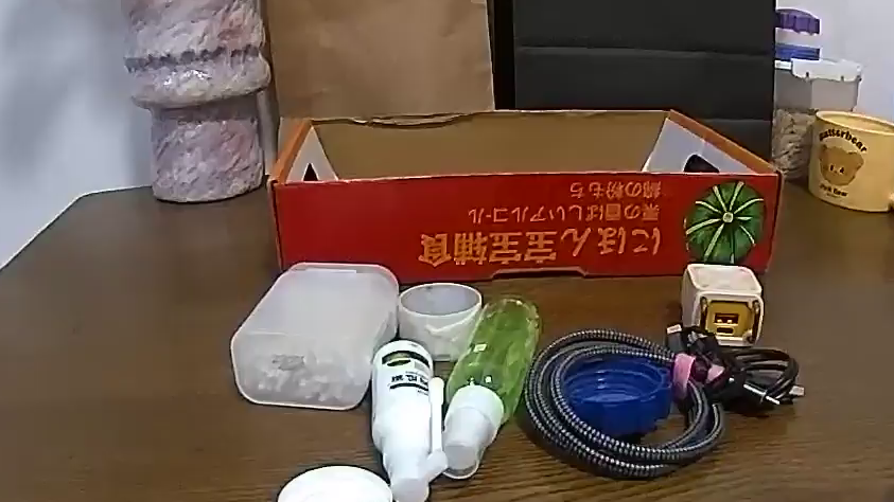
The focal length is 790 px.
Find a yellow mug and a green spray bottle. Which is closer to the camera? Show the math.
Yellow mug: at (858, 155), depth ≈ 60.5 cm
Green spray bottle: at (487, 379), depth ≈ 33.5 cm
Compare the depths: 33.5 < 60.5
Answer: green spray bottle
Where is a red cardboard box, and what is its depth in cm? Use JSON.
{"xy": [599, 193], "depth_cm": 46.5}
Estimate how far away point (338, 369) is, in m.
0.358
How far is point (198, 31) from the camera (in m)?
0.620
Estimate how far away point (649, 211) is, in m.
0.472
